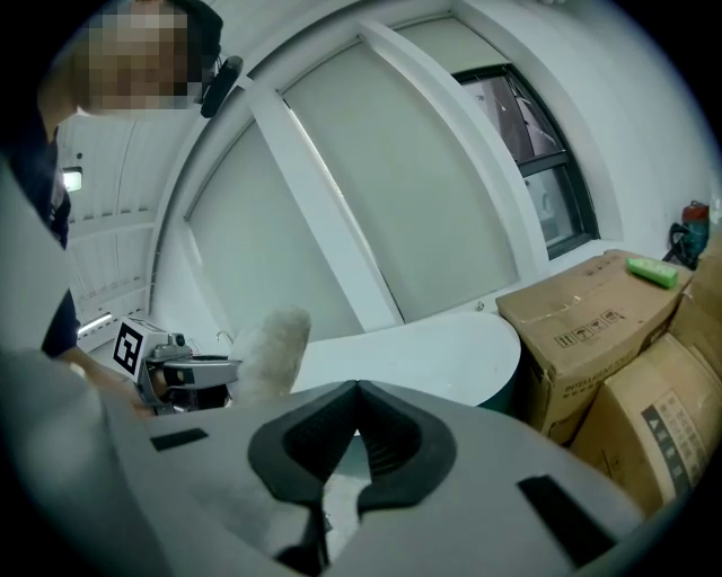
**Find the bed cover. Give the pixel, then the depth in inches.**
not in this picture

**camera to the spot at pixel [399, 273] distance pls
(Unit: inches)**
39.5 in

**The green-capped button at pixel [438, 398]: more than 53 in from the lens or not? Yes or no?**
not visible

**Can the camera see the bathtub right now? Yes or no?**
yes

